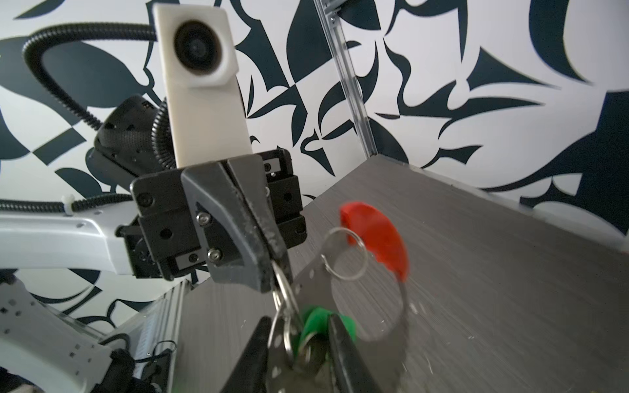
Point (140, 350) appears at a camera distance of 55 centimeters.
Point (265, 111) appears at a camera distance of 59 centimeters.
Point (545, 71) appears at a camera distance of 29 centimeters.
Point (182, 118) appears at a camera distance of 12 centimeters.
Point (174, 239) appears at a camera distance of 13 centimeters.
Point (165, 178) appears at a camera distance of 12 centimeters.
